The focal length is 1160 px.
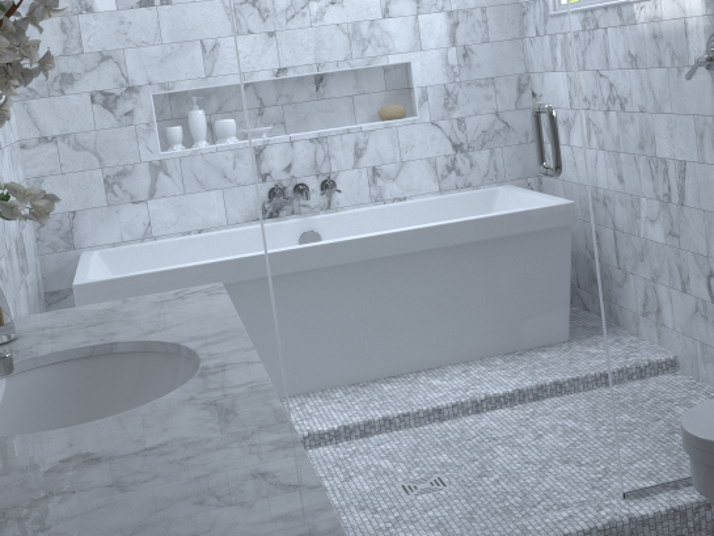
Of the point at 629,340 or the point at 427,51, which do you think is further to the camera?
the point at 427,51

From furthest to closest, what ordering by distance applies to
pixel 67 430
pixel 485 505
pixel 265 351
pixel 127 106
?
pixel 127 106
pixel 265 351
pixel 485 505
pixel 67 430

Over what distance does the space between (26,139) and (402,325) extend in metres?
2.58

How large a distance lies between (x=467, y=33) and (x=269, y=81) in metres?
1.24

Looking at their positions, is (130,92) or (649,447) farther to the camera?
(130,92)

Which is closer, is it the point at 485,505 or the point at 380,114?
the point at 485,505

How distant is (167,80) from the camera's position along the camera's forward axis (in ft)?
22.4

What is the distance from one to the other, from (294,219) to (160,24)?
1461mm

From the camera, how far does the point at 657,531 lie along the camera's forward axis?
9.72ft

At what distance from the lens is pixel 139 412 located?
171cm

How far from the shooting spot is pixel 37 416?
213 centimetres

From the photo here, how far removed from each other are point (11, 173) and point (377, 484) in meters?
2.80

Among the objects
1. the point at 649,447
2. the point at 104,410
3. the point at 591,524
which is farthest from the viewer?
the point at 649,447

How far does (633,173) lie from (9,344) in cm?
443

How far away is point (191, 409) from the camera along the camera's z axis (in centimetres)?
168

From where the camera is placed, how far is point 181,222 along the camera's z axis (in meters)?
6.67

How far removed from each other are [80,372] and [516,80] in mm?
5234

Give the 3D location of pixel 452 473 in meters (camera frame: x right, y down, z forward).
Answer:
(0.41, 0.87, 4.99)

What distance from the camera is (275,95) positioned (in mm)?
6896

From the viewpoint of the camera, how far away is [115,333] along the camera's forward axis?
2.27 meters

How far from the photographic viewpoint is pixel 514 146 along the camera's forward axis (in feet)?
22.7

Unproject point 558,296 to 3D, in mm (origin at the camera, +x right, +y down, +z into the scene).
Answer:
(1066, 154, 6109)

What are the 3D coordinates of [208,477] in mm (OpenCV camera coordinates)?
(-170, 242, 1393)
